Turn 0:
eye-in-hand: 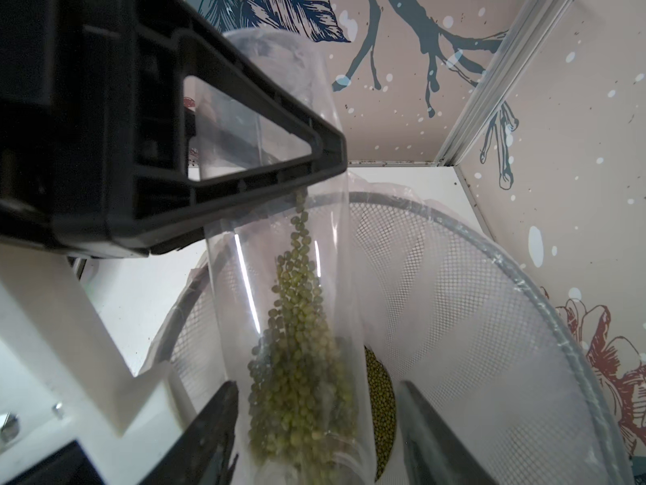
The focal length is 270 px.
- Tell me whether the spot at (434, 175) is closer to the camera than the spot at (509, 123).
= no
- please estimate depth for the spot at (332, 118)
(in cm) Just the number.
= 11.8
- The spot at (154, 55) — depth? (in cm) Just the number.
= 6.9
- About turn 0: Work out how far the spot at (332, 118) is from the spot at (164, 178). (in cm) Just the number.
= 7.6
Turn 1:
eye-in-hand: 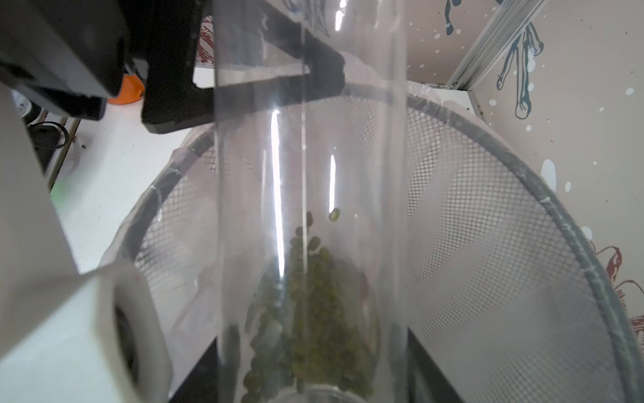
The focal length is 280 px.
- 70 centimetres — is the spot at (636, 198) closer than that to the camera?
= yes
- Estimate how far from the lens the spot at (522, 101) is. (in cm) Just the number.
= 51.5
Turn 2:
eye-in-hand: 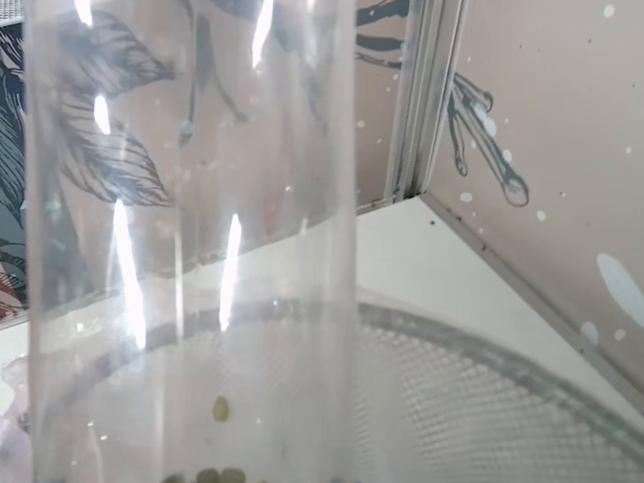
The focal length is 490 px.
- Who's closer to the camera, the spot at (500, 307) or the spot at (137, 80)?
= spot at (137, 80)
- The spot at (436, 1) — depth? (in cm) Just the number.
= 57.3
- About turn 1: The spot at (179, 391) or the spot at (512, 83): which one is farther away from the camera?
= spot at (512, 83)
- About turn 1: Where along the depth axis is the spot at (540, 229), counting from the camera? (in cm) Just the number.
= 17.2
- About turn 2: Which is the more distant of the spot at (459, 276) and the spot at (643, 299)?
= spot at (459, 276)
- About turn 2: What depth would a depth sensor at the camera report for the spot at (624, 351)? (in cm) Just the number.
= 53.7
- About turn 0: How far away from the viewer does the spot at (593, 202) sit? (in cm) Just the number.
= 40.4
